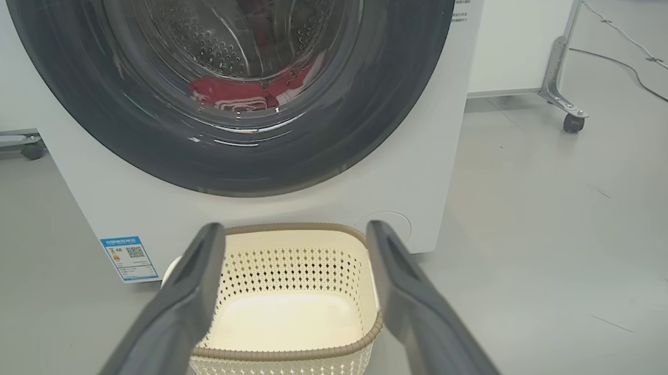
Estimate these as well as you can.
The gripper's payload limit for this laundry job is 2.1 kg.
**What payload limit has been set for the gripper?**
The gripper's payload limit is 2.1 kg.

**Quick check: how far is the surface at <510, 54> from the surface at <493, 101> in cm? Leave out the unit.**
23.7

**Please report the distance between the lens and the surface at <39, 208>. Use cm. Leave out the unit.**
85.3

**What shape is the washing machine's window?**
The washing machine's window is round.

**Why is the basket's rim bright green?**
It isn't green; the rim is brown.

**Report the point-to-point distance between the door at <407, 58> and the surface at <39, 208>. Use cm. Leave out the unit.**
97.2

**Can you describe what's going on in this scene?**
A front-loading washing machine stands on a grey floor with some red fabric visible through its round window. A cream basket with a perforated side sits in front of it, between two dark gripper fingers. Parts of metal stands on casters can be seen on either side of the machine.

